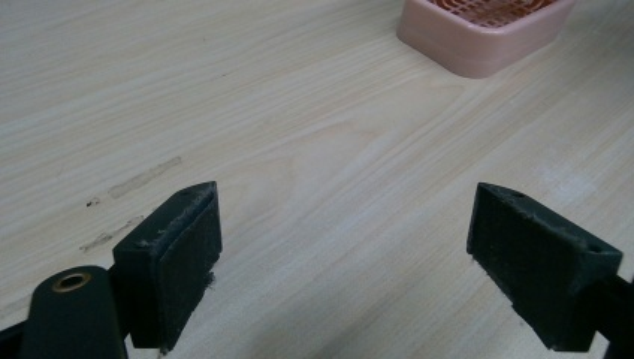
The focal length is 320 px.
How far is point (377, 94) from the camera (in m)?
0.219
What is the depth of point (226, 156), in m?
0.183
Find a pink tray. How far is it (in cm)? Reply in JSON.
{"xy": [474, 35], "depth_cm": 21.1}
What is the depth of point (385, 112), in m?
0.208
